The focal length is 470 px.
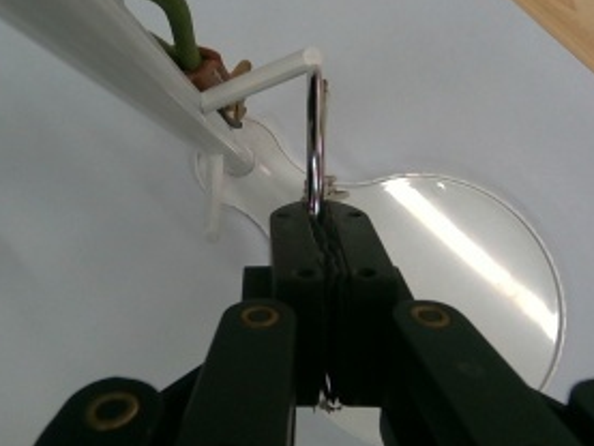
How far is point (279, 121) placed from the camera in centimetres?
30.7

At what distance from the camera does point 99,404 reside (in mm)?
55

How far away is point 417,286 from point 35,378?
0.268 meters

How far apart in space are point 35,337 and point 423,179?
0.285 m

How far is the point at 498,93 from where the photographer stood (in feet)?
0.975

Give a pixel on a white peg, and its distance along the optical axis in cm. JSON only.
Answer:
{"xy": [262, 78], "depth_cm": 14.1}

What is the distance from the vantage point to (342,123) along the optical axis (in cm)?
30.5

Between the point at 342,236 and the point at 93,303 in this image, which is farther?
the point at 93,303

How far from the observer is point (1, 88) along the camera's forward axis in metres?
0.324

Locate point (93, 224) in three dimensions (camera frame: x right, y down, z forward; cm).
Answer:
(-14.2, 0.1, 31.7)

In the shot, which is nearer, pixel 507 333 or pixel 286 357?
pixel 286 357

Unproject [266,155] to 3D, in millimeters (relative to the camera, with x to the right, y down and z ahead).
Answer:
(-20, -44, 302)

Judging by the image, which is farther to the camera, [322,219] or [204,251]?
[204,251]

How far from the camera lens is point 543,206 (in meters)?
0.294

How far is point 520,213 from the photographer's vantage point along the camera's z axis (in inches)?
11.57

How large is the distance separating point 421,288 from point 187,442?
0.259m

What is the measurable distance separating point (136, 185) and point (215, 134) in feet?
0.452

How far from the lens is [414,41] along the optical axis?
30.2cm

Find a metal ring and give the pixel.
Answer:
(314, 144)
